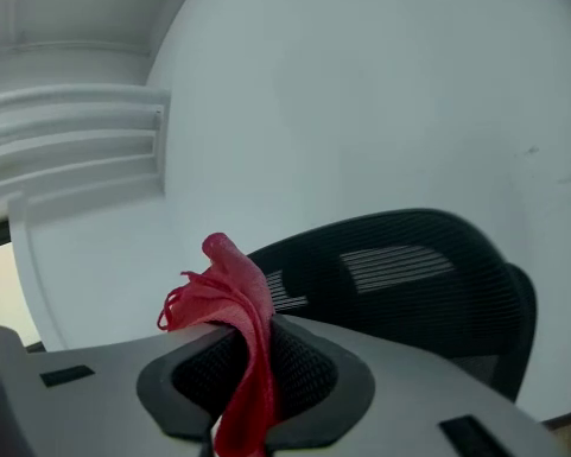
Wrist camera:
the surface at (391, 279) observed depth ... 5.8 inches.
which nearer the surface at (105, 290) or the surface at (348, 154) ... The surface at (348, 154).
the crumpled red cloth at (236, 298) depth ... 4.1 inches.
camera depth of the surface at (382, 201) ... 15.4 inches.
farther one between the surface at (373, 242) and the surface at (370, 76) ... The surface at (370, 76).
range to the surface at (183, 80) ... 26.3 inches.
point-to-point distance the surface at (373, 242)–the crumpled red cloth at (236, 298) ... 4.9 inches.
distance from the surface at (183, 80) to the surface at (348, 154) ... 36.2 inches.
